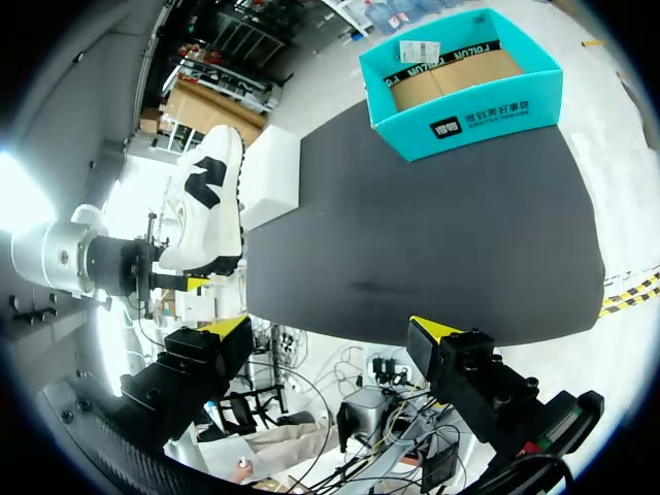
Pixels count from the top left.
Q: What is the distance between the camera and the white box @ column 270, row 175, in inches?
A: 26.2
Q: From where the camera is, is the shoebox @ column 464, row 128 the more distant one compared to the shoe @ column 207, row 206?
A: yep
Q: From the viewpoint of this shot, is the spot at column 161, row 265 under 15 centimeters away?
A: nope
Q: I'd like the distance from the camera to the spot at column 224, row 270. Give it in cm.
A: 28.1
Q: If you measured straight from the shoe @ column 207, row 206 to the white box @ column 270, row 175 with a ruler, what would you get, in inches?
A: 17.3
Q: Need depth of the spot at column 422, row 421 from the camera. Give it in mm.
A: 799
